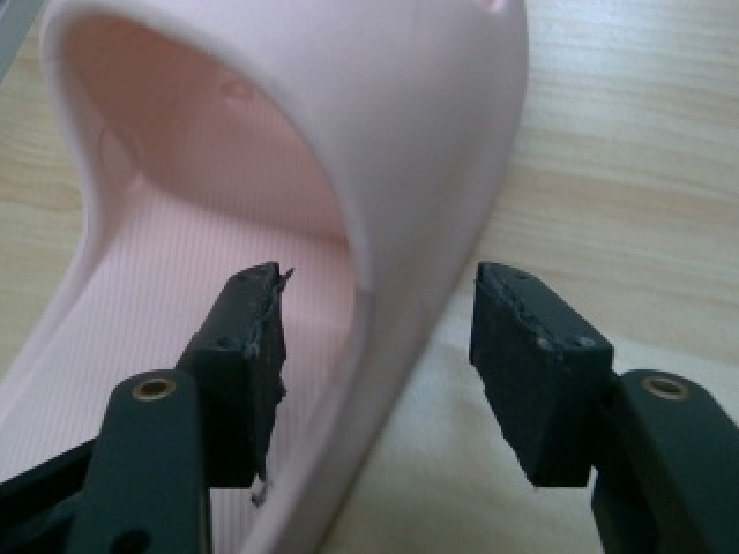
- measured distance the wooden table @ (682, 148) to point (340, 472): 141 mm.
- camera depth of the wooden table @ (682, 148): 160 mm.
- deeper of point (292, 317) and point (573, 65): Point (573, 65).
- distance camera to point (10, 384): 151 mm.
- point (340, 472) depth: 131 mm.
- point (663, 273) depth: 147 mm.
